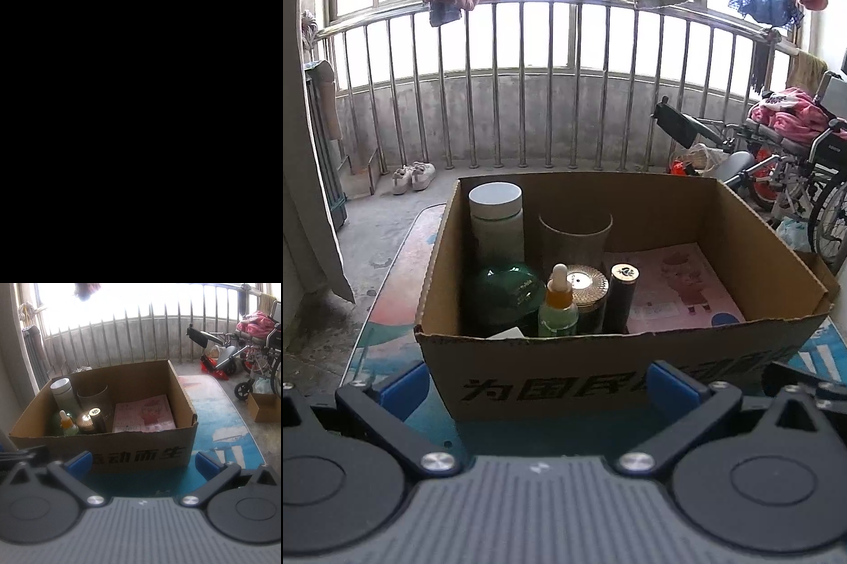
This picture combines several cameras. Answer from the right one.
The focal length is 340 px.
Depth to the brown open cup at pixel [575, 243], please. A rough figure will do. roughly 32 cm
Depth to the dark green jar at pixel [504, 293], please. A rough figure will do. roughly 29 cm
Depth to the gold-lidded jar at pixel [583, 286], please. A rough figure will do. roughly 30 cm
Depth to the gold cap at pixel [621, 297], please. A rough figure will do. roughly 28 cm
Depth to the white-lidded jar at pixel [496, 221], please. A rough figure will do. roughly 33 cm
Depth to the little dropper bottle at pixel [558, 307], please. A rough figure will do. roughly 26 cm
